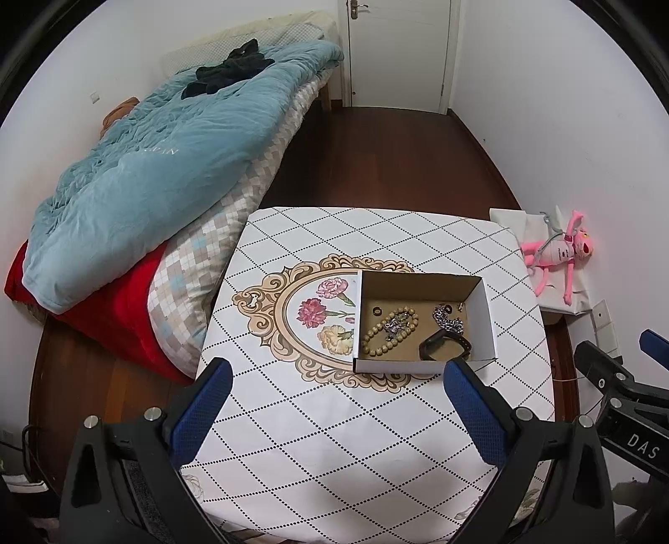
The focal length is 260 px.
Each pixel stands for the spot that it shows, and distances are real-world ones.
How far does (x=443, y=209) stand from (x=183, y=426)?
1.268m

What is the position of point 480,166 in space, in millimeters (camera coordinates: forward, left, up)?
(1341, -927, 761)

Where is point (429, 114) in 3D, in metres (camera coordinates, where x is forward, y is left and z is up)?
(1.797, -0.818, 1.499)

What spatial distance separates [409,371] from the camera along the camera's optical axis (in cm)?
31.0

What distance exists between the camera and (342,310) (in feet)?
1.254

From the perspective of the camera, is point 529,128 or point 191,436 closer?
point 191,436

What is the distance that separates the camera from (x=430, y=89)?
1612 millimetres

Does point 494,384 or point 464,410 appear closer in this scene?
point 464,410

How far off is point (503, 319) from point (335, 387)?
28.8 centimetres

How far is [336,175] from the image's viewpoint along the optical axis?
1.275m

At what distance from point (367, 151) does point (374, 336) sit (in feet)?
4.529

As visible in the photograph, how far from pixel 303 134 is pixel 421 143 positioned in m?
0.813

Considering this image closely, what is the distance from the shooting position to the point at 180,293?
1.283ft

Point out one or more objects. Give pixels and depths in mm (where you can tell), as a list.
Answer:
- chain [448,320]
- table [335,440]: 284 mm
- black band [445,350]

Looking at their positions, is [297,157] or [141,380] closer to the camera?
[141,380]

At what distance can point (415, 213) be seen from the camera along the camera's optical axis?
0.483m

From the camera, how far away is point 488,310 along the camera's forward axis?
0.292m

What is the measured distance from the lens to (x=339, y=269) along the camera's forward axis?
0.420 m
